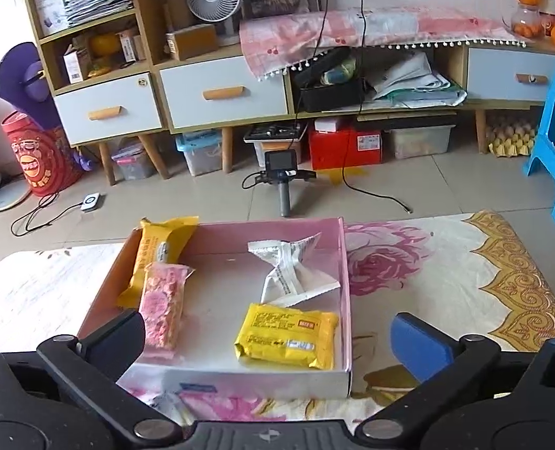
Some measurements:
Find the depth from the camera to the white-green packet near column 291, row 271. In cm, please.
37.1
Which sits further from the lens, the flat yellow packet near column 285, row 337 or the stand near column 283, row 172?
stand
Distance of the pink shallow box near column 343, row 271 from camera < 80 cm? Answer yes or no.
yes
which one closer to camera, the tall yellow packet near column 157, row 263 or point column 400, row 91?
tall yellow packet near column 157, row 263
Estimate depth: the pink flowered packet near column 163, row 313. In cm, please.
35.1
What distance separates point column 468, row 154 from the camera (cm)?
119.1
